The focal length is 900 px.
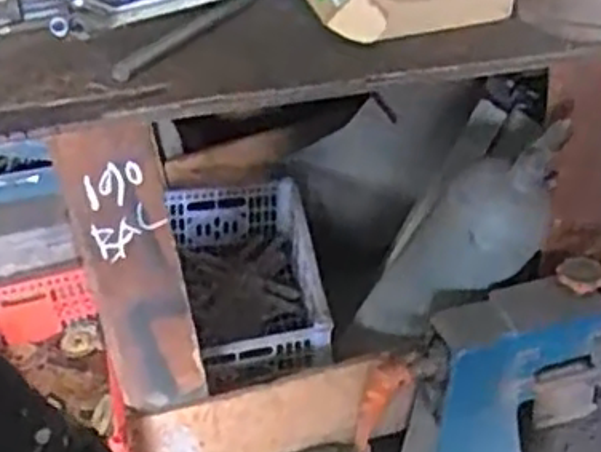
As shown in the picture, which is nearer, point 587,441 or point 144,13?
point 144,13

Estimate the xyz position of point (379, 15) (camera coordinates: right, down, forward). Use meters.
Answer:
(0.097, -0.258, 1.108)

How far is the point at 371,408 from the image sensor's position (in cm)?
130.5

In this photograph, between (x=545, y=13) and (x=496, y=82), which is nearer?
(x=545, y=13)

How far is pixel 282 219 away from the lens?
1.759 metres

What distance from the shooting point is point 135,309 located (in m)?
1.237

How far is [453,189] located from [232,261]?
2.236 feet

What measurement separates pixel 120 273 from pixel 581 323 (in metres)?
0.622

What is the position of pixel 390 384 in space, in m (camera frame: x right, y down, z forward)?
(0.123, 0.215, 1.221)

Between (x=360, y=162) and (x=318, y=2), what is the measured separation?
0.684m

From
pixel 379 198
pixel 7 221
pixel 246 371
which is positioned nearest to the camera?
pixel 246 371

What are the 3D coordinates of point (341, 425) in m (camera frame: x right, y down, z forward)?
(0.063, 0.310, 1.395)

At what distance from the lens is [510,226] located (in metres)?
1.192

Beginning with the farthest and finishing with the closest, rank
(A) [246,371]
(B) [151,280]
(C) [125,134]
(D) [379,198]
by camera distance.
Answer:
(D) [379,198], (A) [246,371], (B) [151,280], (C) [125,134]

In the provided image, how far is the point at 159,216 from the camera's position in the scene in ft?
3.870

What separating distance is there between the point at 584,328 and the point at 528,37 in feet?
1.293

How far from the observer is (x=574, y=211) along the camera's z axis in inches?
53.37

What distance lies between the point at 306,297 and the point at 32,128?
717 mm

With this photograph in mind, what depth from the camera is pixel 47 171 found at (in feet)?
5.166

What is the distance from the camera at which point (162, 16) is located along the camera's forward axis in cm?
134.6

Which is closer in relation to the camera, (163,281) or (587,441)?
(163,281)

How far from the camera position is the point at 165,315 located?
1237 mm

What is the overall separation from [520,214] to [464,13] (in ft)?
0.878
